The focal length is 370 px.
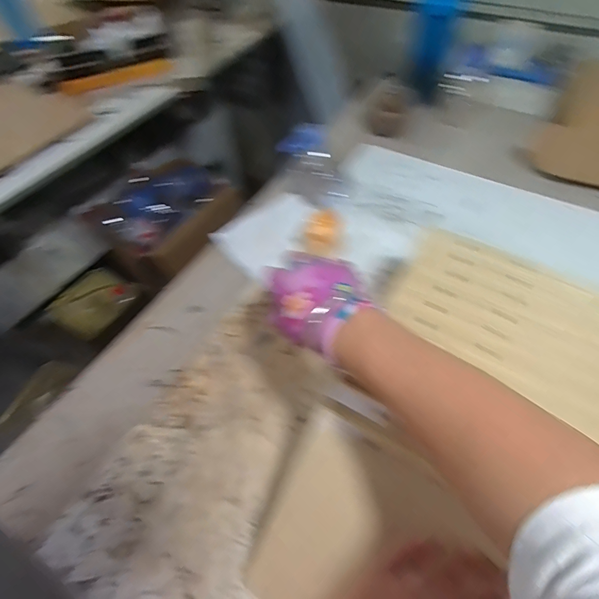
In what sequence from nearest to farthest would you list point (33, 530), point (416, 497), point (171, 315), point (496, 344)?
point (416, 497), point (496, 344), point (33, 530), point (171, 315)

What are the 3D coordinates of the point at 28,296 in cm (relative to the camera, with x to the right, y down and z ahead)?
(-100.2, -1.0, 137.8)

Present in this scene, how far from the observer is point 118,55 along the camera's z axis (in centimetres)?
106.7

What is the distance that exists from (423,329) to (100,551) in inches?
16.51

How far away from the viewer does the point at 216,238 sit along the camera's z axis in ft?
2.122

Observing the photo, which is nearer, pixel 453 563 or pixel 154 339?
pixel 453 563

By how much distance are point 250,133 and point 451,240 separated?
1499 mm

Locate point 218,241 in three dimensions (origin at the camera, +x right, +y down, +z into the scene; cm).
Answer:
(-14.0, -10.1, 64.7)

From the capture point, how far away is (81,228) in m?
1.354

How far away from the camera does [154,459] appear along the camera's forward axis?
17.74 inches

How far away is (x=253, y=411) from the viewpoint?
0.481 m

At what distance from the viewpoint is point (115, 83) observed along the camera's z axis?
1.140m

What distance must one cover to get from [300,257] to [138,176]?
1367mm

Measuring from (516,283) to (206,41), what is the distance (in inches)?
48.54

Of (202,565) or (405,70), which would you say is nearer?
(202,565)

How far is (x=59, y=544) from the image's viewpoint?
15.85 inches

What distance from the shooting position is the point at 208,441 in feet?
1.505

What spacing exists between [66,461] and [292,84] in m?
1.587

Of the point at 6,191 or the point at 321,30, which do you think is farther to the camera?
the point at 321,30

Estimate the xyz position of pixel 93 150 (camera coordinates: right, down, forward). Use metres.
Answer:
(-0.509, -0.366, 0.917)

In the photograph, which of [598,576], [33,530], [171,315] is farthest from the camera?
[171,315]

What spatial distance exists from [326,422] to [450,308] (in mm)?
181

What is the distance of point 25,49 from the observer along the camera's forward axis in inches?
49.39
